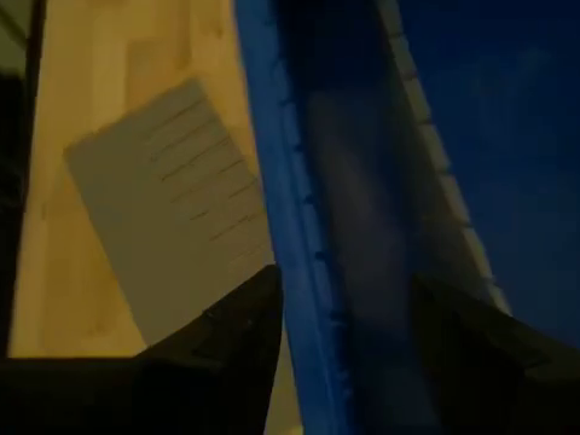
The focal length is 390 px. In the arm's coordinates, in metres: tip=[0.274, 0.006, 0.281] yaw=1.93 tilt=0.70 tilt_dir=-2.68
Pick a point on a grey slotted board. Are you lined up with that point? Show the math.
Grey slotted board: at (167, 198)
Going straight down, the gripper lands at: (345, 338)
Gap right in the image ≈ -0.198 m
Gap up in the image ≈ 0.153 m
Image right, in the arm's axes = (cos(yaw), sin(yaw)) = (cos(1.93), sin(1.93)) = (-0.352, 0.936)
Image up, in the arm's axes = (-sin(yaw), cos(yaw)) = (-0.936, -0.352)
Move = gap right × image right + gap up × image up = -0.198 × (-0.352, 0.936) + 0.153 × (-0.936, -0.352) = (-0.074, -0.239) m
Target = tip + move = (0.274, 0.006) + (-0.074, -0.239) = (0.200, -0.233) m
Length of the move = √((-0.074)² + (-0.239)²) = 0.250 m
Lined up (within 0.02 m)? 0.250 ≥ 0.02, so no
